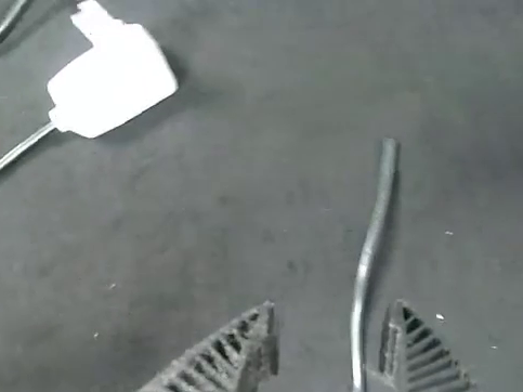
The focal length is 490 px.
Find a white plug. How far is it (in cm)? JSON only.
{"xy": [121, 76], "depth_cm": 21.5}
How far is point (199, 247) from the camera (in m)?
0.234
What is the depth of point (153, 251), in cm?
23.7
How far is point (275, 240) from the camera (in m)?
0.229
